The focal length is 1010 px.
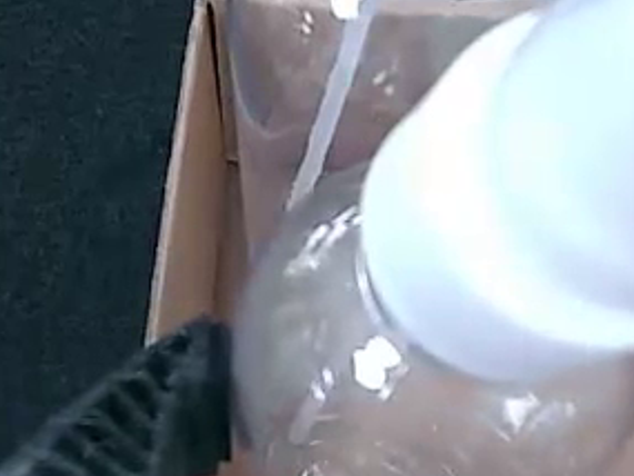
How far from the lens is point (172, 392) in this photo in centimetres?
11.2

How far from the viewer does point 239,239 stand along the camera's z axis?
0.202m

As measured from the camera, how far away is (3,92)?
0.224m

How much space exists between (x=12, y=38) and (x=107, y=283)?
0.222 feet

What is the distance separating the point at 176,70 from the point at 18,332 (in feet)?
0.228

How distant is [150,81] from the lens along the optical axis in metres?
0.226

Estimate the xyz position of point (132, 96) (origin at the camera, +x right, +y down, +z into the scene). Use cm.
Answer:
(-4.1, -3.1, 22.4)

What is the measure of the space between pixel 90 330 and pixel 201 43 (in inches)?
2.57

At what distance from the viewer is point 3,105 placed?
0.223m

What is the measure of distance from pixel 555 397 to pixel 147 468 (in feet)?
0.140

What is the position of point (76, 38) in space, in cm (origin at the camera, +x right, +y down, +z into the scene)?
(-5.5, -4.6, 23.1)

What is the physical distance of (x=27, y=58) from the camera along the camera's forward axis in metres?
0.229

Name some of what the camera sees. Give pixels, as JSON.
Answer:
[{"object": "capped bottle", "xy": [414, 450]}]

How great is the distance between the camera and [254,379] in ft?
0.363

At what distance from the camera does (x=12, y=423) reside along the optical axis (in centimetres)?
18.8
